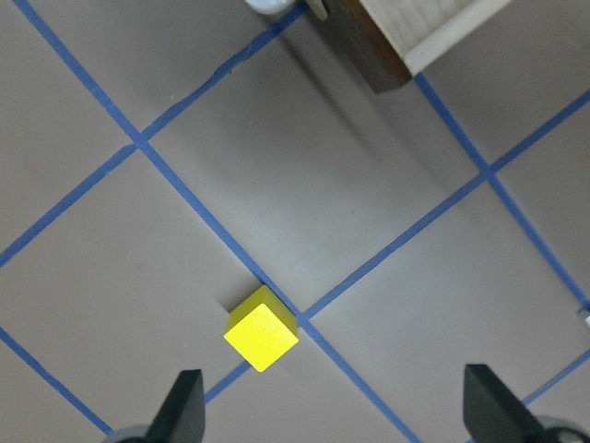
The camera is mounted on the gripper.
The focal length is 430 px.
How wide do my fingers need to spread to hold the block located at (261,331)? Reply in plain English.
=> Best guess: 2.6 in.
